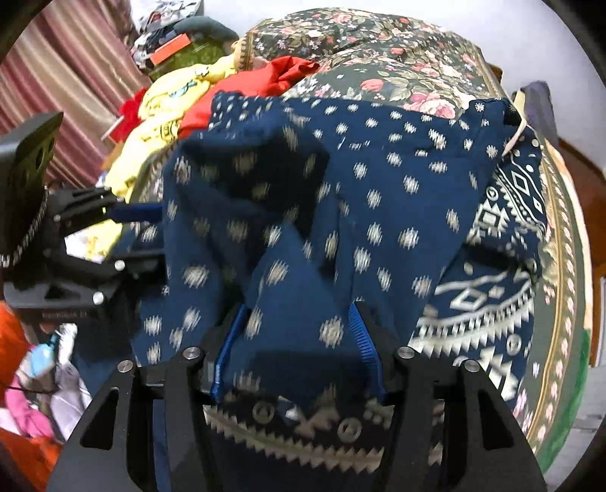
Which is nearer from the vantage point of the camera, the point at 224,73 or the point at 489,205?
the point at 489,205

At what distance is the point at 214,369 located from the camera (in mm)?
68

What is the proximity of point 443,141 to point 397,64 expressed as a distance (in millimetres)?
240

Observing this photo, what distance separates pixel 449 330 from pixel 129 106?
0.895 meters

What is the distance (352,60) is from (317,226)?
0.385 metres

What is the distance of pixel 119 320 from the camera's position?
103 millimetres

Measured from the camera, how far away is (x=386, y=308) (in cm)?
11.0

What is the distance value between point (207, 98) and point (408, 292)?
512mm

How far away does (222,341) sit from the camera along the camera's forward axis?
0.081m

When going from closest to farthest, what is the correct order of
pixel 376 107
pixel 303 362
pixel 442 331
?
pixel 303 362
pixel 442 331
pixel 376 107

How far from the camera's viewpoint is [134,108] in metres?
0.497

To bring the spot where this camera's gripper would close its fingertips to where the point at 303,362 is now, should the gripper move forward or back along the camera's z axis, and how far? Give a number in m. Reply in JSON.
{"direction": "back", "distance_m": 0.045}

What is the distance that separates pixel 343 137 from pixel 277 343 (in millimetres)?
157

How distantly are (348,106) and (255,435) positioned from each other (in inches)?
10.02

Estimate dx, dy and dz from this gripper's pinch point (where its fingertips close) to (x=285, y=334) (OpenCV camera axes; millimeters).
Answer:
(-5, -3, -41)

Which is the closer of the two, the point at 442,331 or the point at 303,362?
the point at 303,362

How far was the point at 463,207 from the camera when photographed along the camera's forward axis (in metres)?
0.117

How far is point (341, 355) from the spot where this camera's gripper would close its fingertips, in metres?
0.047

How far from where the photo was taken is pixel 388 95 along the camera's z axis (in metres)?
0.215

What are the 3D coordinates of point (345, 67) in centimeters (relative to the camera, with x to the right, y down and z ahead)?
(7.0, -26.0, 25.2)

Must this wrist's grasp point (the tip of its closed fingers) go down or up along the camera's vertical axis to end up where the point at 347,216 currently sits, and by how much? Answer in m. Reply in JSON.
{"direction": "up", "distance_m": 0.056}

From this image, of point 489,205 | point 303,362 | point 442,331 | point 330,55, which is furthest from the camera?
point 330,55

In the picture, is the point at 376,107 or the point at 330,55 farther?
the point at 330,55

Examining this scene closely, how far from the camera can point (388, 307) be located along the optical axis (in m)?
0.111

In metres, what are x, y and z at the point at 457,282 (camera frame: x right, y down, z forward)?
(0.102, 0.020, 0.121)

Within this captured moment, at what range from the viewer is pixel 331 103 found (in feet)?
0.636

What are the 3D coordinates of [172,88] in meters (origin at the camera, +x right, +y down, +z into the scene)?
(-0.326, -0.427, 0.443)
